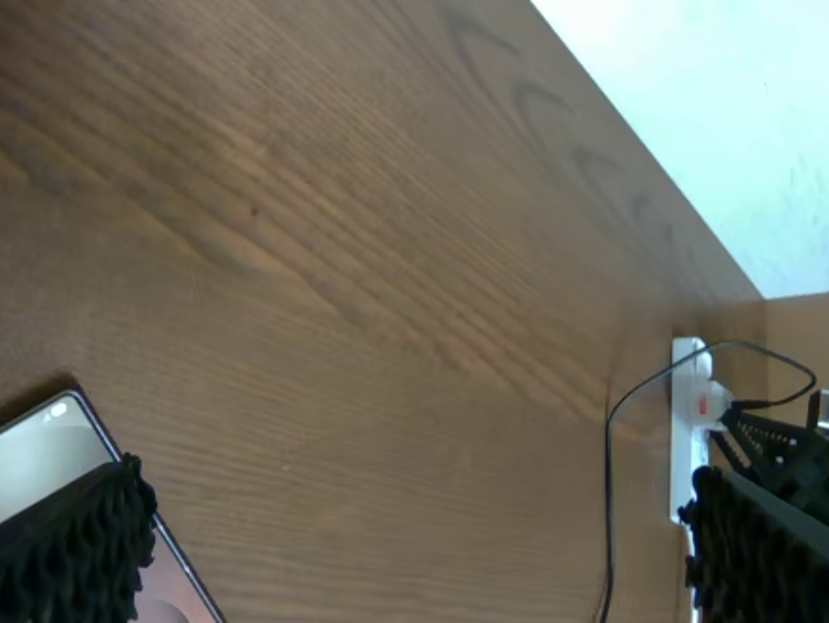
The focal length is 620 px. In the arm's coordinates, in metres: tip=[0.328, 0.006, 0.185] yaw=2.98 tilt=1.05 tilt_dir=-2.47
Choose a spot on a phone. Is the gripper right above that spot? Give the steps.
Phone: pixel (53, 444)
Going straight down, the gripper lands at: (16, 459)
Offset right in the image ≈ 0.011 m
Offset up in the image ≈ 0.006 m
Image right, in the arm's axes = (cos(yaw), sin(yaw)) = (cos(2.98), sin(2.98)) = (-0.987, 0.161)
Image up, in the arm's axes = (-sin(yaw), cos(yaw)) = (-0.161, -0.987)
Move = offset right * image right + offset up * image up = 0.011 * (-0.987, 0.161) + 0.006 * (-0.161, -0.987) = (-0.012, -0.004) m
New position = tip + move = (0.328, 0.006) + (-0.012, -0.004) = (0.316, 0.002) m
Distance to move = sqrt((-0.012)^2 + (-0.004)^2) = 0.013 m
Lined up (within 0.02 m)? 0.013 < 0.02, so yes
